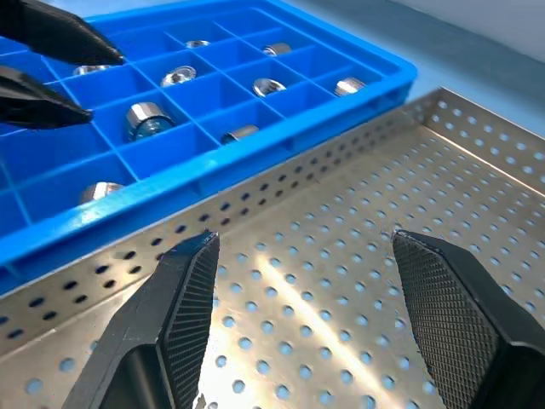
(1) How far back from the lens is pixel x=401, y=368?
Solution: Its depth is about 0.181 m.
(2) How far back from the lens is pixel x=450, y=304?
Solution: Its depth is about 0.072 m.
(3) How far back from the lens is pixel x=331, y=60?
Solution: Its depth is about 0.350 m.
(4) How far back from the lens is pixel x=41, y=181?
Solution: Its depth is about 0.196 m.
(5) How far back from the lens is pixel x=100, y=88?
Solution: Its depth is about 0.274 m.
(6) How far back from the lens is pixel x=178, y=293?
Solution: Its depth is about 0.069 m.
